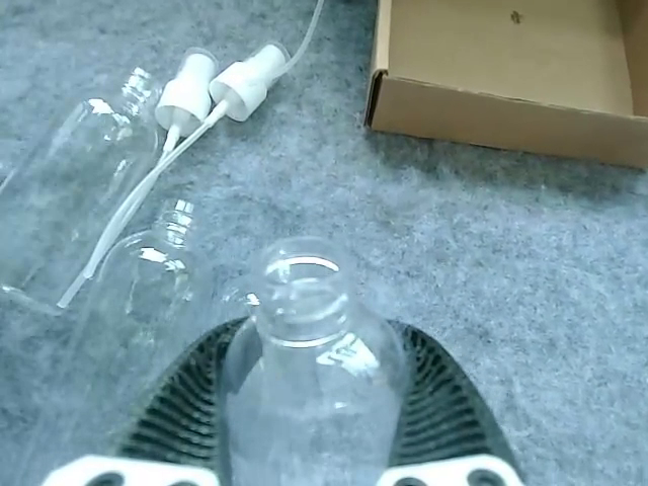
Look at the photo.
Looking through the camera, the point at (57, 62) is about 9 inches away.
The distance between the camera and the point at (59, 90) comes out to 9 inches.
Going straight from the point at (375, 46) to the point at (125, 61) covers 5 inches.
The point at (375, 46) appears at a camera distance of 8 inches.
